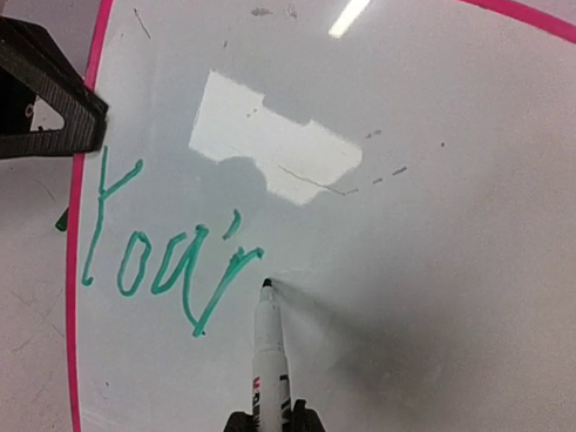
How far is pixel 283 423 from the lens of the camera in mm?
84

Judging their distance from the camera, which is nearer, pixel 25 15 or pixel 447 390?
pixel 447 390

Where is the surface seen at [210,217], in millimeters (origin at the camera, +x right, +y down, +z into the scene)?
(-27, 1, 139)

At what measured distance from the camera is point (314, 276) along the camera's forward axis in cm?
13.4

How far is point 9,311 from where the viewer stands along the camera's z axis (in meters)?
0.301

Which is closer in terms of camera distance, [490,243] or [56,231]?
[490,243]

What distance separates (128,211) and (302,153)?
0.071 m

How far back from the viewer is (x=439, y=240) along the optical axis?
0.121m

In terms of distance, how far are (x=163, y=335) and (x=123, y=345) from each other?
0.082ft

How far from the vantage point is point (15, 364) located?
0.271 metres

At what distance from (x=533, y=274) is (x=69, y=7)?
0.656 metres

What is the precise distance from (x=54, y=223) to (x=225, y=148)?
325 mm

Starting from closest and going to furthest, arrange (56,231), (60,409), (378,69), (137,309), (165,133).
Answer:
(378,69), (165,133), (137,309), (60,409), (56,231)

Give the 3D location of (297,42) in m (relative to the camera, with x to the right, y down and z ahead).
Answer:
(0.003, -0.054, 0.118)

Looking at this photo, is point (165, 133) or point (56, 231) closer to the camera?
point (165, 133)

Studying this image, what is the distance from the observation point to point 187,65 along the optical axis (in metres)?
0.128

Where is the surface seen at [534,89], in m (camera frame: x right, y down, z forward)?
(0.074, -0.038, 0.103)

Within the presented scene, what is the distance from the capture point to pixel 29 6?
446 mm

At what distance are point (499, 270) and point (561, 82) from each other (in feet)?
0.205

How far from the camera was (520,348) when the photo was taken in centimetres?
12.0

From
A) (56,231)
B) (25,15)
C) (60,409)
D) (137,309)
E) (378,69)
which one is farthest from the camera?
(25,15)

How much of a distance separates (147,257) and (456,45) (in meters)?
0.132

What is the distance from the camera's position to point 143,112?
5.35 inches
